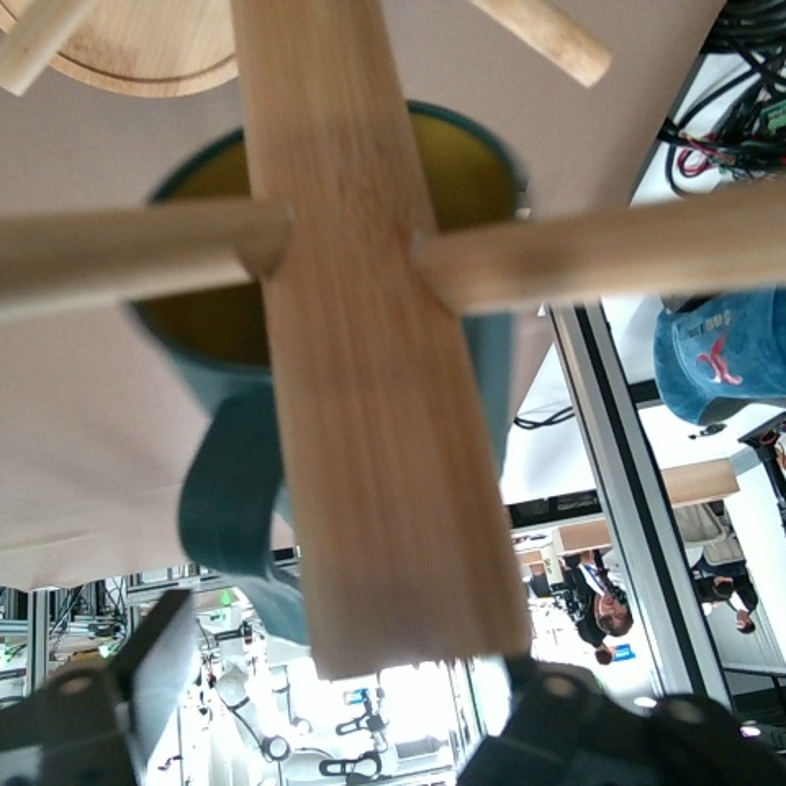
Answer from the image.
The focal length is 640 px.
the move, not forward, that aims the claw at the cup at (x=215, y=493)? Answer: left: 1.9 centimetres, up: 4.9 centimetres
